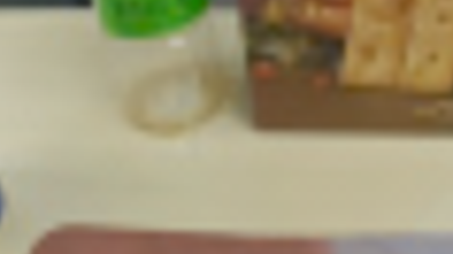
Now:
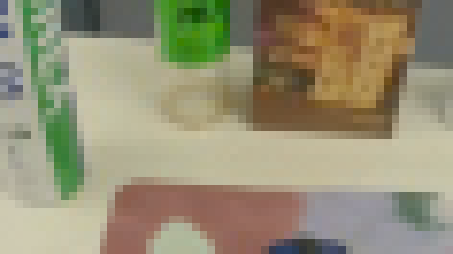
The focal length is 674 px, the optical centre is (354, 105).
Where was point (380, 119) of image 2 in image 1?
out of view
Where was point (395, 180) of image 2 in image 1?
out of view
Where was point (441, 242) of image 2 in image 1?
out of view
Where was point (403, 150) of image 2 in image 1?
out of view
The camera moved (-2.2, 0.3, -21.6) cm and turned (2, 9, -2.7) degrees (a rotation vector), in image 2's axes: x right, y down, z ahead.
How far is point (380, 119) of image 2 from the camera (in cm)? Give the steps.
In image 1: out of view, so can't triangulate
Estimated depth ~ 55.1 cm
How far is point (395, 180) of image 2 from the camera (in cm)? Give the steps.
In image 1: out of view, so can't triangulate
Estimated depth ~ 52.6 cm
